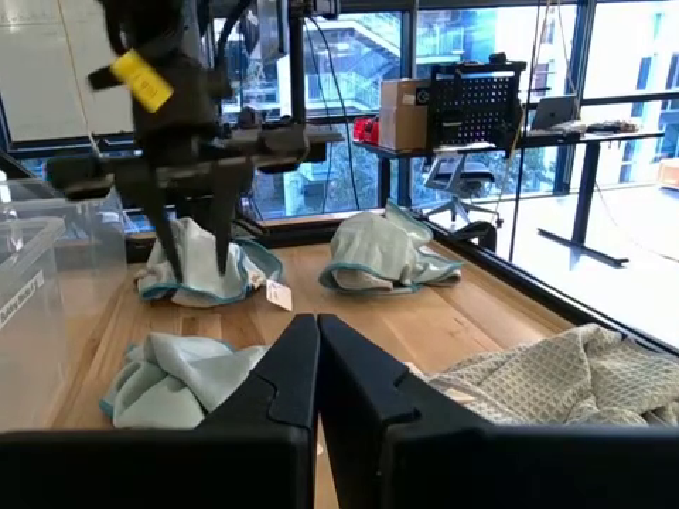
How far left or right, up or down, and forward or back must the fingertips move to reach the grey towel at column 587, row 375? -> right 22.1 centimeters / down 14.9 centimeters / forward 19.3 centimeters
